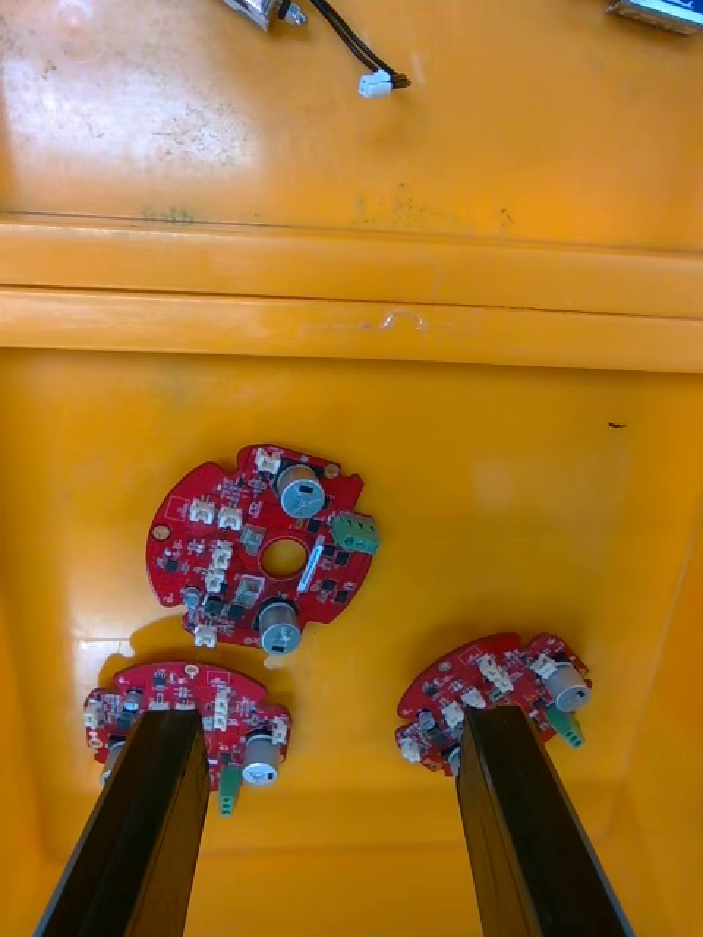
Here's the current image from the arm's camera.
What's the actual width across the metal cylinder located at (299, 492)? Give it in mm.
15

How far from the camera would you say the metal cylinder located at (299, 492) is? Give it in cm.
20.8

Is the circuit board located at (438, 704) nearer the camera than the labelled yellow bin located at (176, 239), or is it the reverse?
labelled yellow bin

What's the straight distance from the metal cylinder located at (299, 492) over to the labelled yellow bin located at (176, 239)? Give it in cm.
9.7

